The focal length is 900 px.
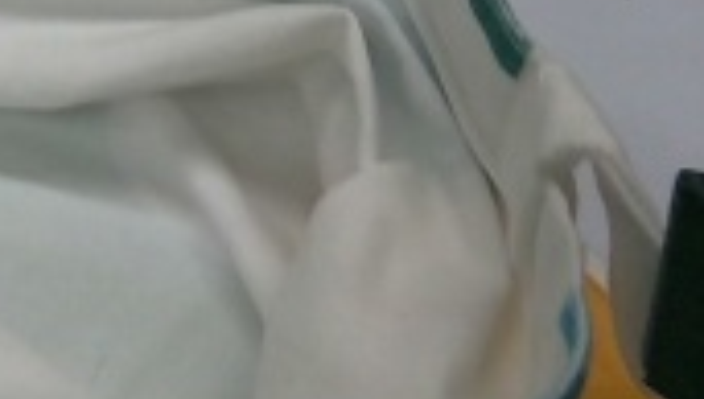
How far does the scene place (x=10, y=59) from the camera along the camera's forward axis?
0.212m

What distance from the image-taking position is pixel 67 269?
220mm

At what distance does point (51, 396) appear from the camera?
20.3 cm

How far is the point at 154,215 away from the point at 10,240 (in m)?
0.038

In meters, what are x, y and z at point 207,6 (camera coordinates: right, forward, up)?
(-0.035, 0.214, 0.047)

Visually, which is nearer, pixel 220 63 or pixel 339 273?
pixel 339 273

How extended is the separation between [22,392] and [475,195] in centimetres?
11.2

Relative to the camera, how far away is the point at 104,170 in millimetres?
236

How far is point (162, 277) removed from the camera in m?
0.224

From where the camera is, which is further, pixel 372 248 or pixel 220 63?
pixel 220 63

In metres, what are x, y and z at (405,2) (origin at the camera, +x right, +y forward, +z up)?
(0.012, 0.210, 0.045)

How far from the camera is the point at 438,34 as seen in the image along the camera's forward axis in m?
0.199

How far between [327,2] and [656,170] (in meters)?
0.116

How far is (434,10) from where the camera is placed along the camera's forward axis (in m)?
0.199

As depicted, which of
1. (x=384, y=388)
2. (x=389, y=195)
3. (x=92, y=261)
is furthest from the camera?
(x=92, y=261)

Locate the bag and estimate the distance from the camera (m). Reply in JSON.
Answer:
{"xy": [125, 129], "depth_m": 0.235}

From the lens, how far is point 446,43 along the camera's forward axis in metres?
0.197

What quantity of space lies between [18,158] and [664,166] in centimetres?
18.2
